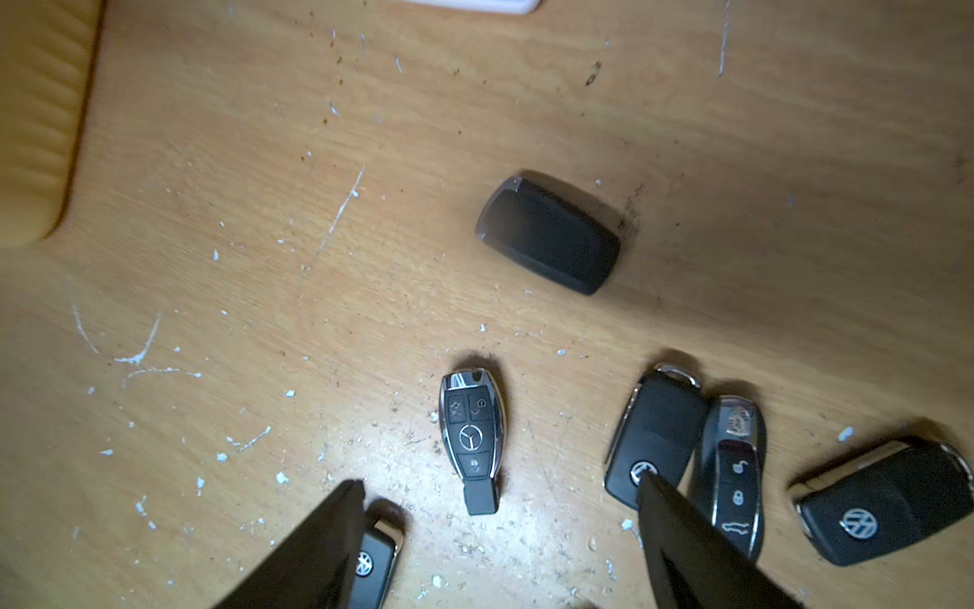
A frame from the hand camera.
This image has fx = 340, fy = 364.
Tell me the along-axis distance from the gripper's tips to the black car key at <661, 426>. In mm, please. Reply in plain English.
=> Estimated 60 millimetres.
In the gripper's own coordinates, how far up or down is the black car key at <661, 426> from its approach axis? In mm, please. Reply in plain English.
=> It's 35 millimetres down in the gripper's frame.
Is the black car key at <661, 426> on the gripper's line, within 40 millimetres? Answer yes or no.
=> No.
